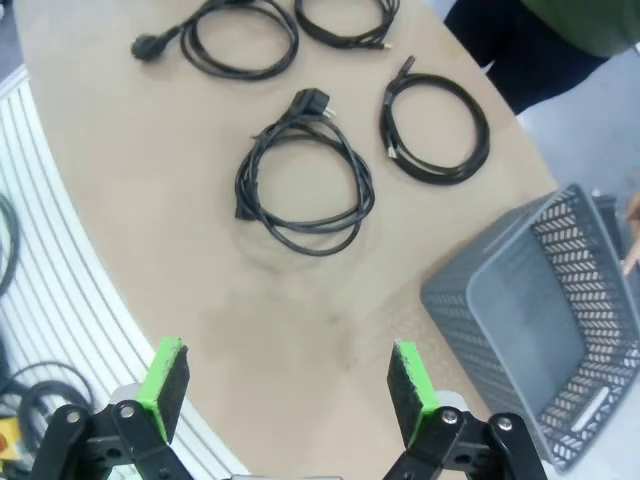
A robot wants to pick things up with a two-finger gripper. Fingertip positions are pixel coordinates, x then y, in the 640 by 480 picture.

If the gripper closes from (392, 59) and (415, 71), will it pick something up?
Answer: No

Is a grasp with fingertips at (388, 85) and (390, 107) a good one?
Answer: No

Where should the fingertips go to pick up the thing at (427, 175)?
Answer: [[460, 153], [480, 177]]

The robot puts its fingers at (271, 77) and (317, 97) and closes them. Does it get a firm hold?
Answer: No

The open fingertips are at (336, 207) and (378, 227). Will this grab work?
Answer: Yes

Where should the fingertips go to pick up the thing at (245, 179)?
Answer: [[343, 189], [378, 204]]

